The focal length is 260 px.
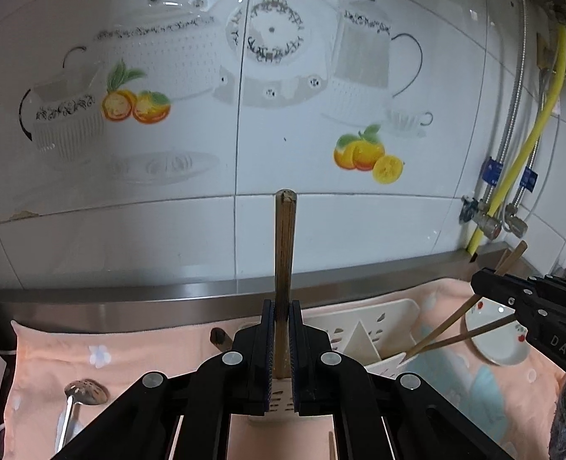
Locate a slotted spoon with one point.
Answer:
[77, 395]

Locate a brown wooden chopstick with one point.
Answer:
[284, 257]

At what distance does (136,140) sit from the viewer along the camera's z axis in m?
0.195

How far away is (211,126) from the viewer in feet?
0.690

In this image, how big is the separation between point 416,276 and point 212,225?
32.4 centimetres

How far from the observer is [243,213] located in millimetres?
266

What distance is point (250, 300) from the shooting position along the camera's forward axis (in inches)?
11.74

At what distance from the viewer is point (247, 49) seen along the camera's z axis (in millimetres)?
181

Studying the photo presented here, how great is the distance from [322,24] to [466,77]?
21.9 cm

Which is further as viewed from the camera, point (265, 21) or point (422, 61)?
point (422, 61)

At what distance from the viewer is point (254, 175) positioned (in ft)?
0.810

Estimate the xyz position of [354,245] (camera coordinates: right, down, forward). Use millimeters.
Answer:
(95, 20, 334)

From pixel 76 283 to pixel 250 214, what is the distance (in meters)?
0.244

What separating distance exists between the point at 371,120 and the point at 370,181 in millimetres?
72

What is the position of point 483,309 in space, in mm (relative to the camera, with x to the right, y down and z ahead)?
(432, 163, 410)

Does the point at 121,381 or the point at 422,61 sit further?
the point at 121,381

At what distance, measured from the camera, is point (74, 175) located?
187mm

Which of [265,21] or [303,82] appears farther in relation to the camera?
[303,82]

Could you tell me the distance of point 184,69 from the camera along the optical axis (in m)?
0.176
